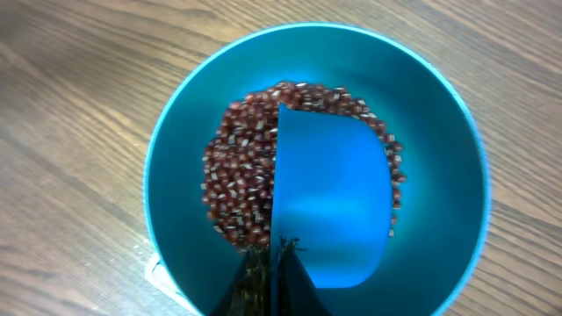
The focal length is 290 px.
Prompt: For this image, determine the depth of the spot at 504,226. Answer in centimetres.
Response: 22.9 centimetres

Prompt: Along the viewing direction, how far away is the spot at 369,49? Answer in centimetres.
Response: 13.9 centimetres

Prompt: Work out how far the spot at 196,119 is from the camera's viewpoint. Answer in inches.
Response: 6.4 inches

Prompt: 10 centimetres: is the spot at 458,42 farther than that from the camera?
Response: yes

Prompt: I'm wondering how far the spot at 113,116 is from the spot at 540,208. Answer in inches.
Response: 14.4 inches

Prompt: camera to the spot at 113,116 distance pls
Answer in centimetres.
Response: 25.2 centimetres

